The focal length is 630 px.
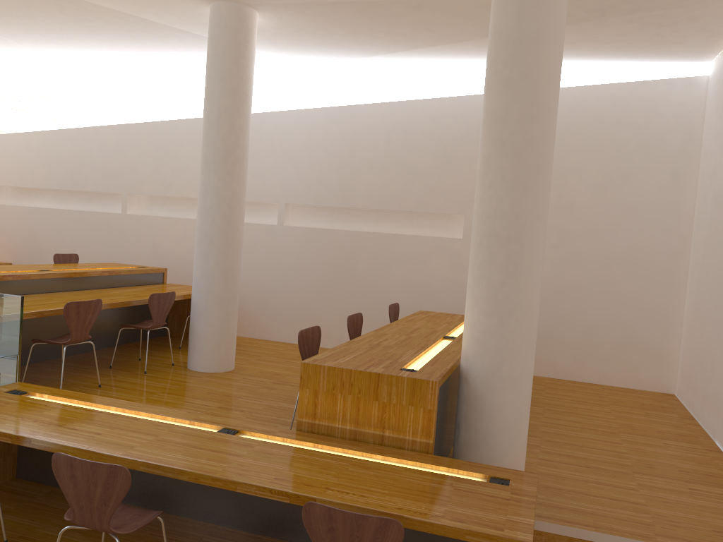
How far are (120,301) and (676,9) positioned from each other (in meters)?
4.98

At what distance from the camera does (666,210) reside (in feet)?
20.3

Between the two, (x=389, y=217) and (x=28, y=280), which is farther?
(x=389, y=217)

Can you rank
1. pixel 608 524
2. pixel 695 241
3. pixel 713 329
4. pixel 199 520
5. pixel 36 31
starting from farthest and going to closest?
1. pixel 36 31
2. pixel 695 241
3. pixel 713 329
4. pixel 199 520
5. pixel 608 524

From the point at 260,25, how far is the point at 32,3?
2314 millimetres

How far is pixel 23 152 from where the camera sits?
8498 mm

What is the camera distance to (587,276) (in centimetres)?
641

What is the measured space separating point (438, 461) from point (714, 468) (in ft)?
6.99

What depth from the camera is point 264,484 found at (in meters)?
2.66

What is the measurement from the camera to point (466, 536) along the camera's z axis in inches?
94.1

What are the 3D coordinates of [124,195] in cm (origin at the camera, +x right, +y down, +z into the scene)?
(-304, -97, 804)

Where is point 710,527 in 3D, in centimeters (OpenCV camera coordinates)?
(174, 128, 312)

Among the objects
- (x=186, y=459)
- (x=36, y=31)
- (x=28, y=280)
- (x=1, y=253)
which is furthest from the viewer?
(x=1, y=253)

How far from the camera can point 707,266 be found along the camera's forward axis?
17.8 feet

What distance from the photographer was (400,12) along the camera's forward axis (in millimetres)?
5280

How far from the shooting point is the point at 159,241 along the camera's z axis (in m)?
7.90

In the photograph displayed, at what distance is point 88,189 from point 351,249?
370cm

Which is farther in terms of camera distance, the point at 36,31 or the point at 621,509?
the point at 36,31

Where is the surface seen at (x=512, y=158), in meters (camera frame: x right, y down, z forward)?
(0.84, -0.62, 3.47)

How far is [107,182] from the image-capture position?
8112 millimetres

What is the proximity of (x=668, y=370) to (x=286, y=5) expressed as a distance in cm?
500

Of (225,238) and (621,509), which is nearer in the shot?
(621,509)

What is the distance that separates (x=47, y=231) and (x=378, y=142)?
471 centimetres
